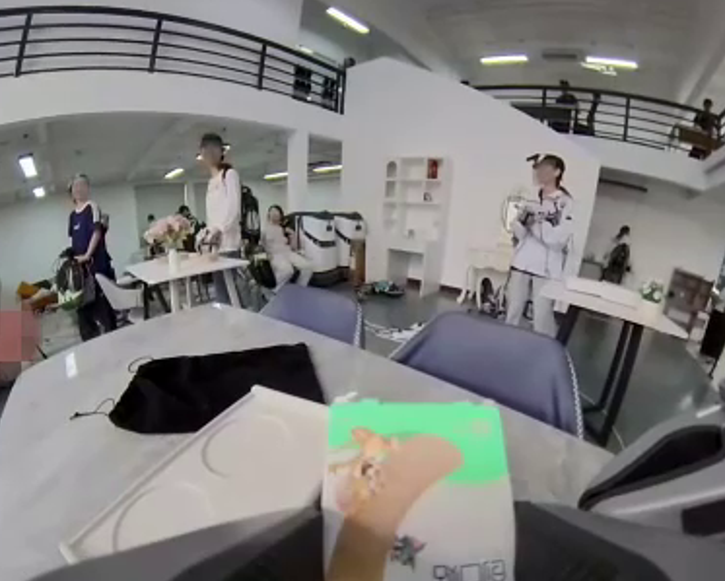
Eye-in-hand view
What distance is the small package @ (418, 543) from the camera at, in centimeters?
6.8 cm from the camera.
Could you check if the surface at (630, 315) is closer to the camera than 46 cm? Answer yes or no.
no
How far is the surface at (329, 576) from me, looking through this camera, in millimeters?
About 63 mm from the camera.
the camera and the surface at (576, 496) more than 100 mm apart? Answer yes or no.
yes
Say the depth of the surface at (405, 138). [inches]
About 154.8 in.
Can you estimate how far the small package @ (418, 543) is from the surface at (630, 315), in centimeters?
139.2 cm
